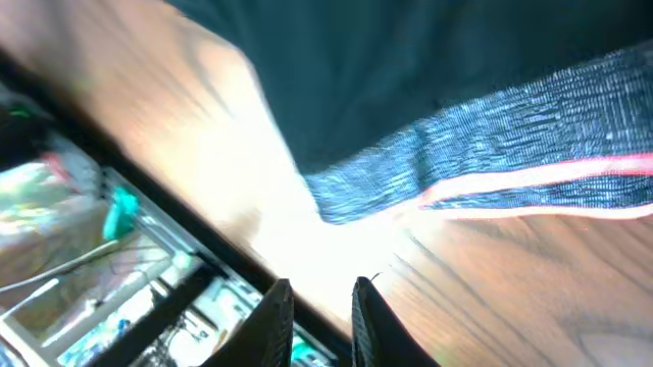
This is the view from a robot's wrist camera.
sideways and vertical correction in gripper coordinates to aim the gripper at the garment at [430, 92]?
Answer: Right: 46 millimetres, then up: 47 millimetres
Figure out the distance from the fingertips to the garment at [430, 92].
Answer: About 99 millimetres
